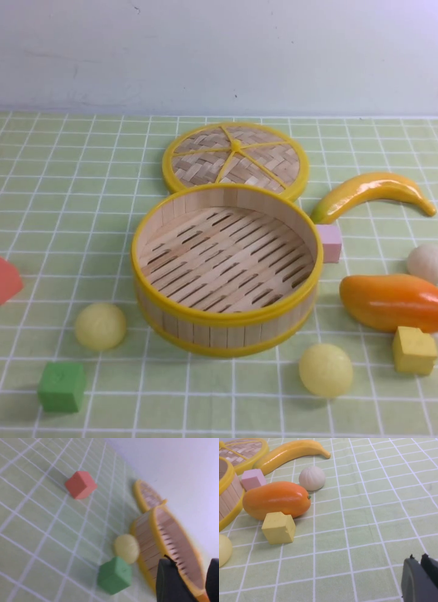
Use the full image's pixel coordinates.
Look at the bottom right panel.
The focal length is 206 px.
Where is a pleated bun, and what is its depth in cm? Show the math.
Pixel: (312, 478)
Edge pixels: (299, 482), (325, 475)
Span in pixels = √((325 − 299)² + (482 − 475)²) = 27 px
Physical span ≈ 5.3 cm
Depth = focal length × physical span ÷ span in pixels = 206 × 5.3 ÷ 27 = 40.4 cm
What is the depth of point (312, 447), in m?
0.503
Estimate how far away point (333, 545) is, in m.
0.306
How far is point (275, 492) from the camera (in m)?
0.328
